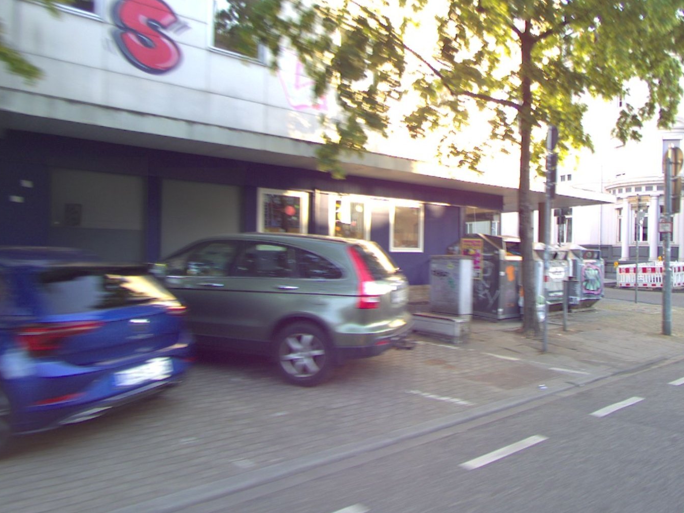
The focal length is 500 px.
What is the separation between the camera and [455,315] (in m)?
8.31

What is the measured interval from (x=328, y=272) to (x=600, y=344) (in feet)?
16.8

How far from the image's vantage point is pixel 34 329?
12.4 ft

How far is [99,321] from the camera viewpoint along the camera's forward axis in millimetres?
3991

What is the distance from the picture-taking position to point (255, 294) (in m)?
5.85

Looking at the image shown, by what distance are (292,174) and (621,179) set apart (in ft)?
77.5

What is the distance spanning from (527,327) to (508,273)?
159cm

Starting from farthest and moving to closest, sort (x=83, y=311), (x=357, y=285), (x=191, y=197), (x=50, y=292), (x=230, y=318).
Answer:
(x=191, y=197) > (x=230, y=318) > (x=357, y=285) > (x=50, y=292) > (x=83, y=311)

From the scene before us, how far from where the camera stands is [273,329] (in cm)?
578

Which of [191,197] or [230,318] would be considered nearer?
[230,318]

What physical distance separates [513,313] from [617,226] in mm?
22189

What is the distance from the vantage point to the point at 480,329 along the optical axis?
8951 millimetres

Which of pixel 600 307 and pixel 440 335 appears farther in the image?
pixel 600 307

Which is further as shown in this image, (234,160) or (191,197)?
(191,197)

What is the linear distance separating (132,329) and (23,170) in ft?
18.9

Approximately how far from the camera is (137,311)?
429 cm

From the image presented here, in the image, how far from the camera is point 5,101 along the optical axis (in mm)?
7071

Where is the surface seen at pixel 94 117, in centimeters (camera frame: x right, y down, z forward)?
(-358, -194, 765)

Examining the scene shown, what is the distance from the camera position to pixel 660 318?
1067 cm

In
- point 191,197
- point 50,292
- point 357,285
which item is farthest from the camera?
point 191,197

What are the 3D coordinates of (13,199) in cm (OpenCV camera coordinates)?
(-520, -87, 848)

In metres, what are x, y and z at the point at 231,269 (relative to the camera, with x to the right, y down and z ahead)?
(-1.31, 0.15, 6.18)

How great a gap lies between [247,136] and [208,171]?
1648mm
